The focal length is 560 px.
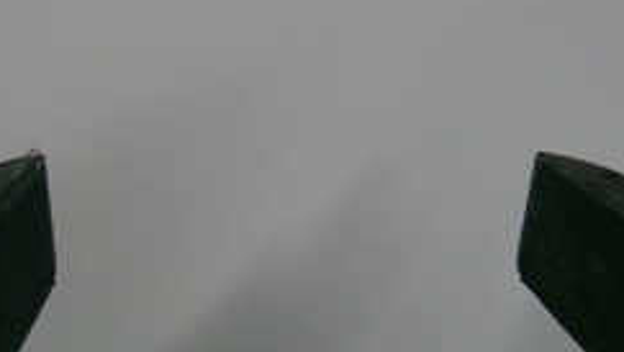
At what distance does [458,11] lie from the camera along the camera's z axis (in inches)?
8.05

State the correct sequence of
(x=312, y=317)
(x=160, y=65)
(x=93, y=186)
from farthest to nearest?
1. (x=160, y=65)
2. (x=93, y=186)
3. (x=312, y=317)

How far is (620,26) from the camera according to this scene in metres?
0.199

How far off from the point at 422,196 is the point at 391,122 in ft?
0.089

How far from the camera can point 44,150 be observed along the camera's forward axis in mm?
174

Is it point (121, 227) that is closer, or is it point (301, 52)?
point (121, 227)

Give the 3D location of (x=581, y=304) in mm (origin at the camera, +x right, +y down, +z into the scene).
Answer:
(40, 19, 92)

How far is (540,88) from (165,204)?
0.122 m

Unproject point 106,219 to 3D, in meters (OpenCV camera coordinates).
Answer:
(-0.061, 0.013, 0.160)

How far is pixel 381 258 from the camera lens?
155mm

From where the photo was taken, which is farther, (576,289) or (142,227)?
(142,227)

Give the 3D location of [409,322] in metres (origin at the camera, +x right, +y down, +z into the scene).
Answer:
(0.024, 0.036, 0.146)

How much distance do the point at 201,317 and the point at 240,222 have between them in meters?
0.029

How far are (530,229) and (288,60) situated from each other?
11.3 centimetres

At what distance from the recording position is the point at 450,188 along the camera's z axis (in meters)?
0.166

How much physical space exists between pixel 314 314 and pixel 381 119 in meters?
0.066

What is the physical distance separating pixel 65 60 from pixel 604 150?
179 millimetres

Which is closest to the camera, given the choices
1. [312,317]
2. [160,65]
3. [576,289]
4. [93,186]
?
[576,289]

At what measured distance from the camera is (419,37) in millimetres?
198

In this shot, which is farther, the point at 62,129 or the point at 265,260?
the point at 62,129

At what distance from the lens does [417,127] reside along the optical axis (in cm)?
17.8

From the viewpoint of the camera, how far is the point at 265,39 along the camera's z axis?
0.652 feet

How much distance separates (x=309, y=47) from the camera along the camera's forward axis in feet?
0.643
